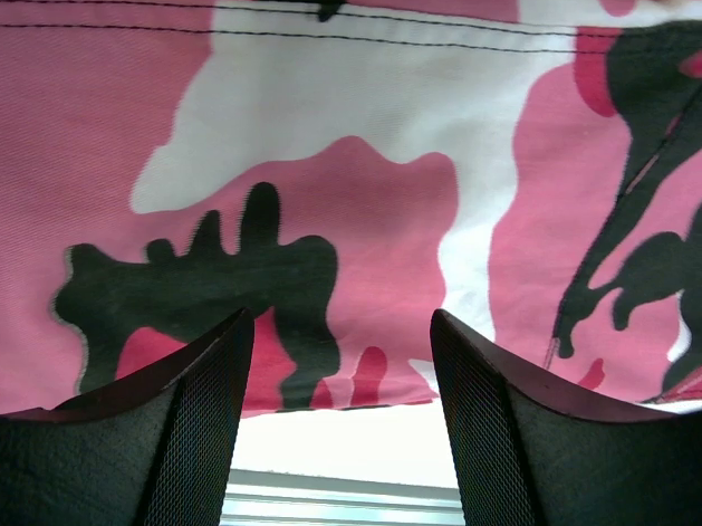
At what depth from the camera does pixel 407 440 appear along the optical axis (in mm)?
266

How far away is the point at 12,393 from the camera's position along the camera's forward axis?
18.8cm

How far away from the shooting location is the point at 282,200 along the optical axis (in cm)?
14.8

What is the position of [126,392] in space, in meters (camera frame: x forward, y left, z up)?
(0.079, 0.041, -0.024)

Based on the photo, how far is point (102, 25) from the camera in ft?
0.355

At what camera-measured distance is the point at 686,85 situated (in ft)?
0.449

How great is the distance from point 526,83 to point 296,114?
0.069m

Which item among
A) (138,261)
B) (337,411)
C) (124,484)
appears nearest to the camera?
(124,484)

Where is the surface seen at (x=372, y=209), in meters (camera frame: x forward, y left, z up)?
(0.155, -0.007, 0.019)

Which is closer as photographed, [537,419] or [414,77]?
[537,419]

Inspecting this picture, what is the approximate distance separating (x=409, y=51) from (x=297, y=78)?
0.032 m

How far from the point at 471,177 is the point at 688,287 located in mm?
134

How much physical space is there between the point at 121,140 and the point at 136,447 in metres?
0.093

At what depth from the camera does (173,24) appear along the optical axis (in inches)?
4.32

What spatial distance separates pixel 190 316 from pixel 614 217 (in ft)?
0.565

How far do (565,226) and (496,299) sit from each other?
4.4 cm

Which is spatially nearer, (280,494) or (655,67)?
(655,67)

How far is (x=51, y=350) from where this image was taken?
17.5 centimetres

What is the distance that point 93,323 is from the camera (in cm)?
16.7

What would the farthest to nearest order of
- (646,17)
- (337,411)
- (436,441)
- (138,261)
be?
1. (436,441)
2. (337,411)
3. (138,261)
4. (646,17)

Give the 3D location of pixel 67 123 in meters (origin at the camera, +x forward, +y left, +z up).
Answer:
(0.122, 0.079, 0.039)

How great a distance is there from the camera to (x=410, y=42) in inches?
4.67
